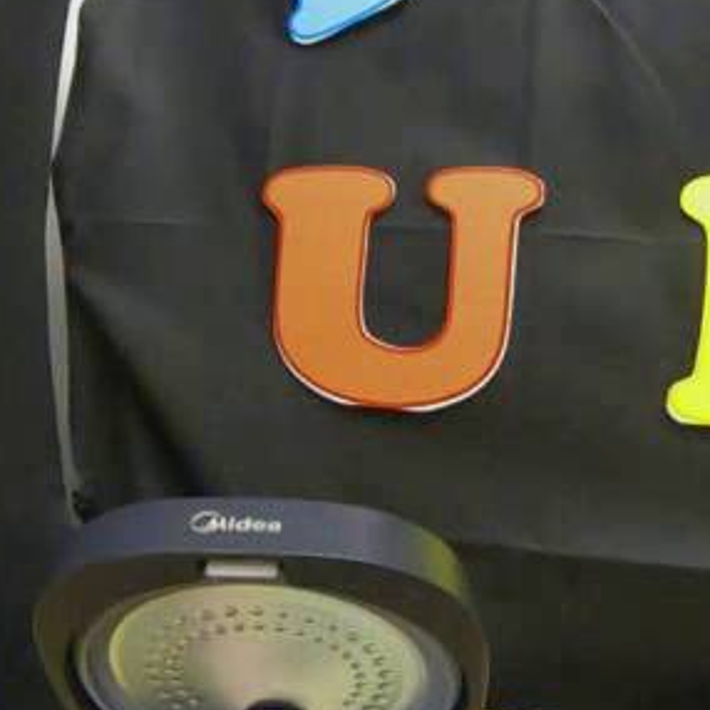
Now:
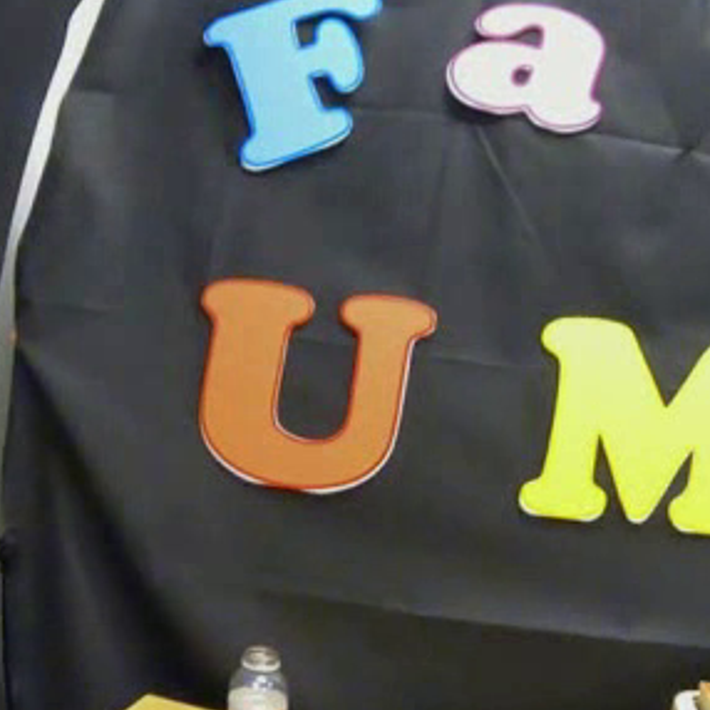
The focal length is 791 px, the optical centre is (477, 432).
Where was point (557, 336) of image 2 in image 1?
[699, 198]
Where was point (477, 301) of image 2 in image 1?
[595, 164]
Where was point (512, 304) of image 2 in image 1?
[638, 163]
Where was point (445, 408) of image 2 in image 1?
[567, 296]
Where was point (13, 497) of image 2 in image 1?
[85, 446]
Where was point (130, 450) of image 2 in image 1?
[199, 377]
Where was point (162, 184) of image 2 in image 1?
[205, 76]
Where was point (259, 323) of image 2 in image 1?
[332, 215]
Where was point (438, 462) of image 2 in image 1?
[564, 364]
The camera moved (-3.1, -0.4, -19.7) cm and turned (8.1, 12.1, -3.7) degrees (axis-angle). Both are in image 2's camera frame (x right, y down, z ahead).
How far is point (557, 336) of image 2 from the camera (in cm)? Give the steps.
Same point in image 1: (699, 198)
Lens distortion: too large to triangulate
Depth ~ 102.8 cm
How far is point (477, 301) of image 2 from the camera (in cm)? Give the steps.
Same point in image 1: (595, 164)
Lens distortion: too large to triangulate
Depth ~ 103.5 cm
